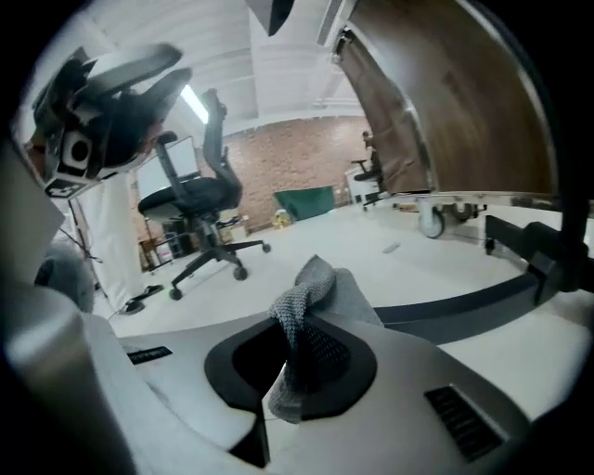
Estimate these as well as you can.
Camera-to-surface at [328, 136] range? (in metres) Leave out the unit. 3.4
Does the surface at [264, 150] appear deeper in the image than the surface at [408, 144]? (Y/N) Y
For this image, determine the depth of the surface at [222, 181]. (in metres) Leave out the unit. 0.7
How far is the surface at [251, 224] from where the picture was taken? (in metres) Leave out the unit. 3.5
